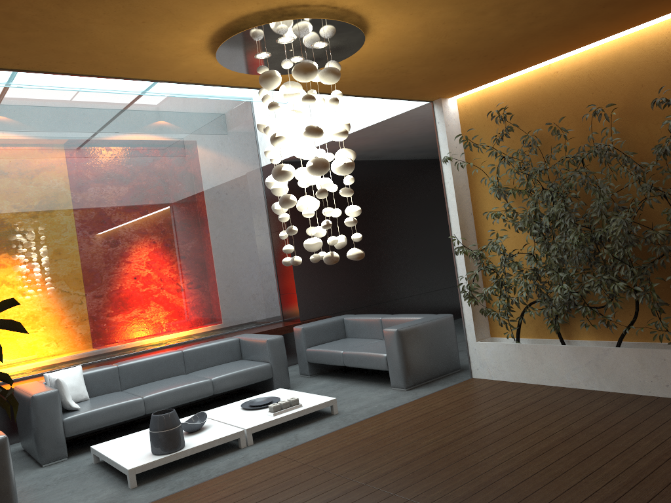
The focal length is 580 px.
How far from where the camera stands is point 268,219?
8975 mm

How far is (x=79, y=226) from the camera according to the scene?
23.9ft

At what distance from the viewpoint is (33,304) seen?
688cm

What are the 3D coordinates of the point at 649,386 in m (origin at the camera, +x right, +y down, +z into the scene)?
(2.58, 1.11, 4.77)

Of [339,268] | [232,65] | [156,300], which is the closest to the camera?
[232,65]

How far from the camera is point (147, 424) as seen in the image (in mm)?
6261

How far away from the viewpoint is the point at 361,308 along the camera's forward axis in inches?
369

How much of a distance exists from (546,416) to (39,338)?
5.66 metres

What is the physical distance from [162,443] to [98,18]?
3.13 m

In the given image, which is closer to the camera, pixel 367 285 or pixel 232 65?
pixel 232 65

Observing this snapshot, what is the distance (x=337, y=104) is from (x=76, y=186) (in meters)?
4.81

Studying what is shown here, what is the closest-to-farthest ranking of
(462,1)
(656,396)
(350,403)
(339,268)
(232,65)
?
(462,1) < (232,65) < (656,396) < (350,403) < (339,268)

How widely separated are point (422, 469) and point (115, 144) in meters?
5.86

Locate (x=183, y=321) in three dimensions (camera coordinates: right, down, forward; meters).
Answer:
(-2.10, 0.96, 7.99)

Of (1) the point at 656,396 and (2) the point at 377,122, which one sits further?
(2) the point at 377,122

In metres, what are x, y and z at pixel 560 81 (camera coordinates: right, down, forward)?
(2.07, -1.56, 5.34)

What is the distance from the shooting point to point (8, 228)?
6783 millimetres

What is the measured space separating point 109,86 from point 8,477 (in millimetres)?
4505

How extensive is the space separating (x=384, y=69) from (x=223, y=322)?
4.79 m

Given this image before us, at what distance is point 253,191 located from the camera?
8874mm

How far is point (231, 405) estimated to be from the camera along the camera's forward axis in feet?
19.5

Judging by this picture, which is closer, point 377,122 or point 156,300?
point 377,122

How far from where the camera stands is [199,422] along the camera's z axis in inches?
207
